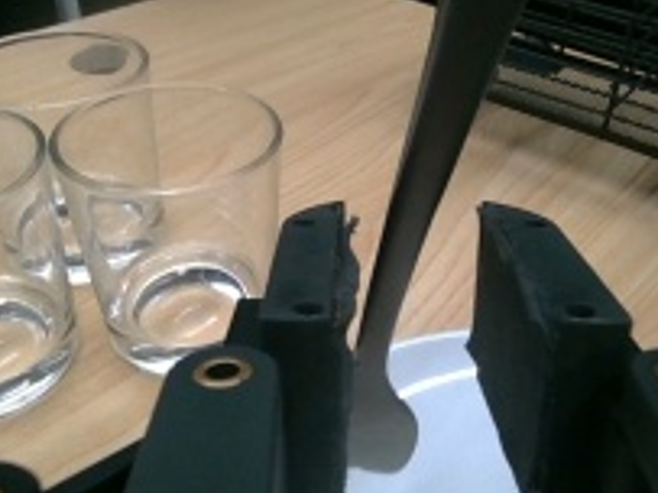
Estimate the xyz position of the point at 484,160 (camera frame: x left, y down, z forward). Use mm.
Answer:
(-85, -47, 380)

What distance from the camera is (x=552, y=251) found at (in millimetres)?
88

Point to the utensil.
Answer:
(442,79)

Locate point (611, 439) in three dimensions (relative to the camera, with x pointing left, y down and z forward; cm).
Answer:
(-3.0, 2.0, 7.4)

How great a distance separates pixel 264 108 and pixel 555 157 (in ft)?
0.681

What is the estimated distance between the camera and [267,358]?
0.237 ft

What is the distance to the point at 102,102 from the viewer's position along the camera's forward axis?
0.244 m

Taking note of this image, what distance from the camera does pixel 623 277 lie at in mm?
305

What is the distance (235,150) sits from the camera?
256mm

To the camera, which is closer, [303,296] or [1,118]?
[303,296]

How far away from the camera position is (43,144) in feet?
0.726

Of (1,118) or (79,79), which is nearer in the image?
(1,118)

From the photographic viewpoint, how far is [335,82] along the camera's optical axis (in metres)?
0.455

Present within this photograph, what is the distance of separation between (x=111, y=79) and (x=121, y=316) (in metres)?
0.111

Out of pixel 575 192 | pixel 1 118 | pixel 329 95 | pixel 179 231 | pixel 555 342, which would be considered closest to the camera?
pixel 555 342

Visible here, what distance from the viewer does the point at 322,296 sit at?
81 millimetres

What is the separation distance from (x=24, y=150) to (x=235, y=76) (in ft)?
0.791

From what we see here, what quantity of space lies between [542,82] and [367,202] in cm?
15.5
